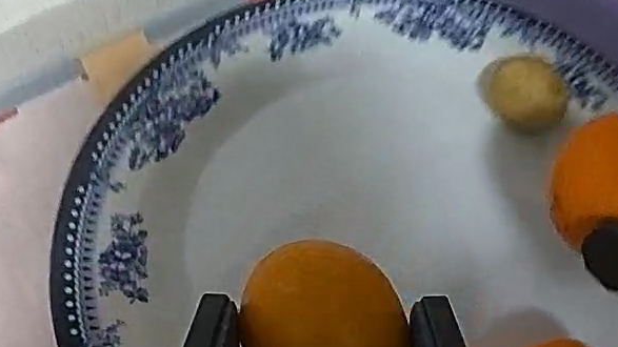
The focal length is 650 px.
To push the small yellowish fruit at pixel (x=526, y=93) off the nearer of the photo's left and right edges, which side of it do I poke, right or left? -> Left
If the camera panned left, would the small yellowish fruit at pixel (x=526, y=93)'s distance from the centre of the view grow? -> Yes
